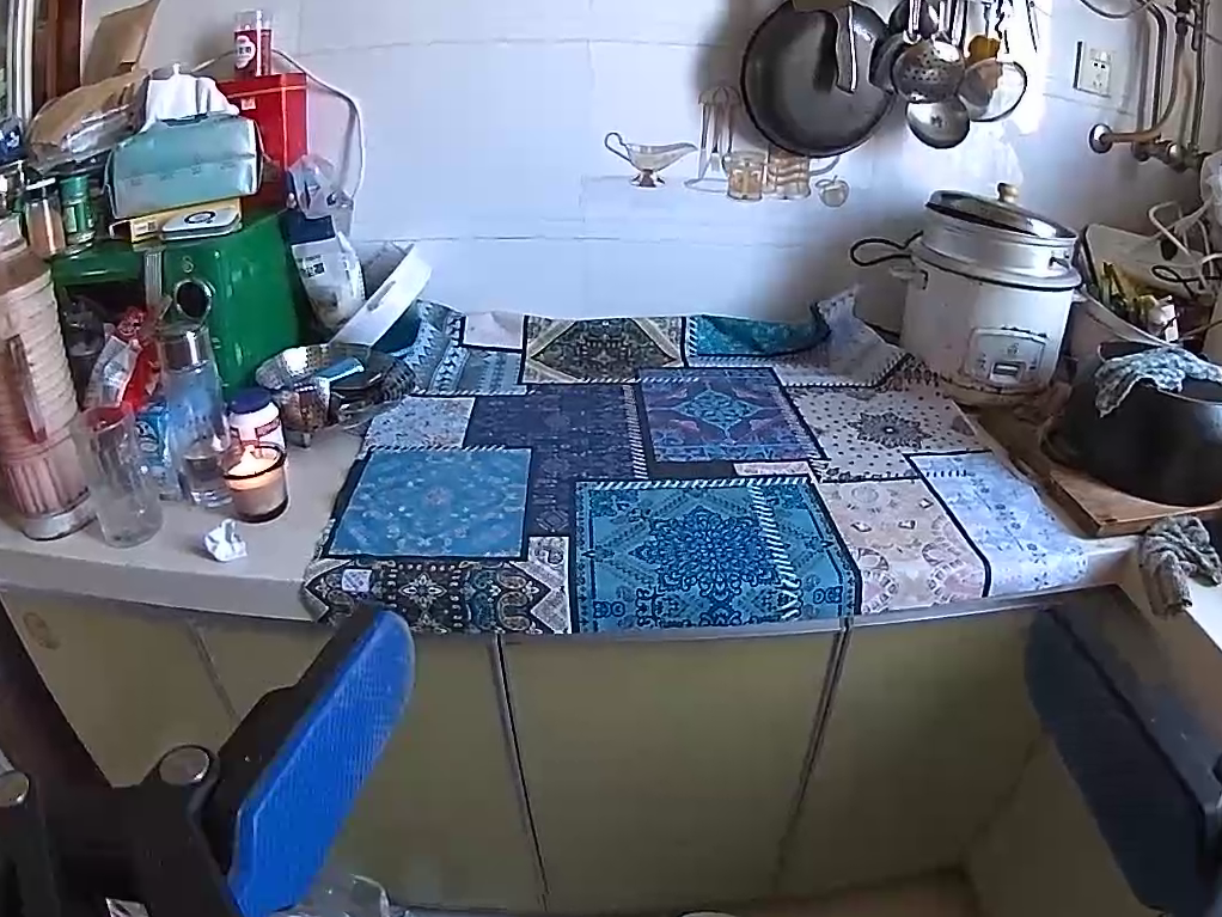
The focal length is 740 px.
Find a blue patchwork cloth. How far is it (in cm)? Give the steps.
Location: (673, 551)
Endpoints: (575, 558), (843, 549)
Span in the image = √((843 - 575)² + (558 - 549)²) = 268 px
True span ≈ 24.9 cm
Distance = focal length × true span / span in the image = 740 × 24.9 / 268 = 68.8 cm
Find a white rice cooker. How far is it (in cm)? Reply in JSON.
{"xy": [993, 276], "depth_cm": 89.7}
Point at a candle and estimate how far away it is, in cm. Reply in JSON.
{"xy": [255, 470], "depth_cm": 61.7}
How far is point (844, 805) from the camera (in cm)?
84.6
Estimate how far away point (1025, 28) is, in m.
0.92
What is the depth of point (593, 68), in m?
0.94
